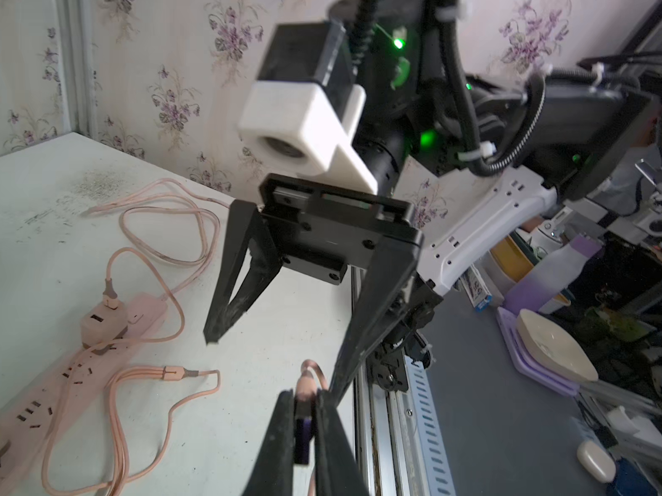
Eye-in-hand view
> What's the z-distance of the power strip at (x=51, y=389) from the camera? Measure in inches.
approximately 10.0 inches
> What's the z-distance of the spot at (x=512, y=27) from the camera? Measure in inches.
approximately 22.1 inches
> What's the z-distance of the spot at (x=128, y=332) from the camera? Measure in inches.
approximately 12.7 inches
> What's the z-distance of the spot at (x=12, y=381) from the camera? Measure in inches.
approximately 10.4 inches
